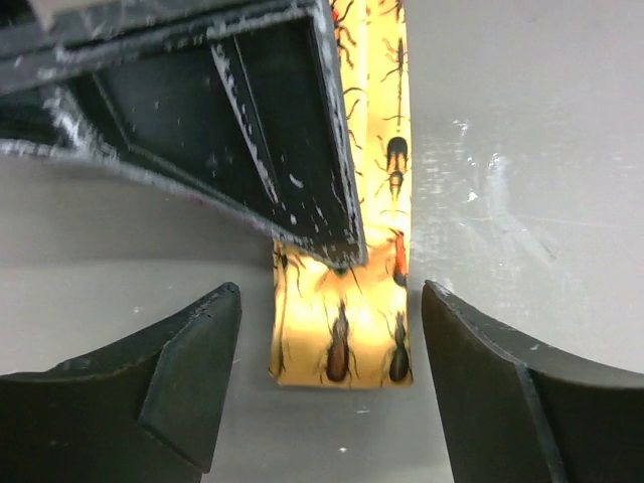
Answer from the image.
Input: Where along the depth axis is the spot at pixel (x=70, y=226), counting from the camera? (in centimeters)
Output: The spot at pixel (x=70, y=226) sits about 15.2 cm away.
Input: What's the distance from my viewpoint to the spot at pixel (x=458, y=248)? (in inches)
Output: About 6.1 in from the camera.
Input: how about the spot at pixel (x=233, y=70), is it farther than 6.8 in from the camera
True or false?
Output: False.
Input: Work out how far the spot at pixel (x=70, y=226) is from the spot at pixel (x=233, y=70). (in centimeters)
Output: 10.9 cm
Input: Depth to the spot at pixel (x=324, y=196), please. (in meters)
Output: Roughly 0.110 m from the viewpoint.
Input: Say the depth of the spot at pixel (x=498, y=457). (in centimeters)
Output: Its depth is about 8.1 cm.
